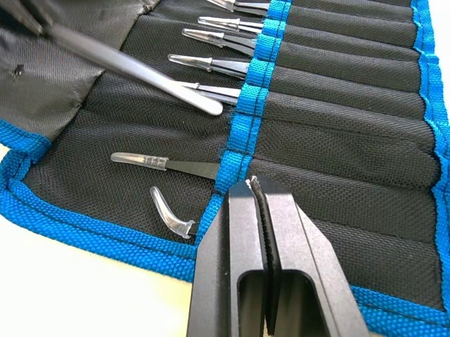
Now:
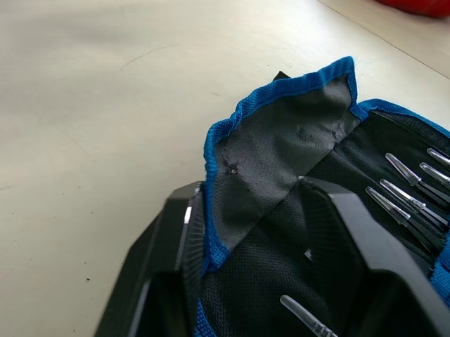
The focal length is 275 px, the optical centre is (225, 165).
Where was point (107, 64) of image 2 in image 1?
out of view
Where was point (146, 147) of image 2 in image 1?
out of view
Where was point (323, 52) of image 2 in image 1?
out of view
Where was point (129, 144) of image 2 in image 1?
out of view
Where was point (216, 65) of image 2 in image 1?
out of view
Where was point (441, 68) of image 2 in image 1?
out of view
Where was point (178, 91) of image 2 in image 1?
out of view
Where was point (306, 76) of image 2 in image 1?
out of view
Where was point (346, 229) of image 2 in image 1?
on the gripper
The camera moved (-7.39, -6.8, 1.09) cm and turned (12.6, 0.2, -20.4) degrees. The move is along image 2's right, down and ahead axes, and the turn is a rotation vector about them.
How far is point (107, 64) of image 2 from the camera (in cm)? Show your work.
Same point in image 1: out of view, so can't triangulate
Estimated depth ≈ 18.2 cm
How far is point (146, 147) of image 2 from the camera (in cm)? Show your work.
Same point in image 1: out of view, so can't triangulate
Estimated depth ≈ 13.8 cm
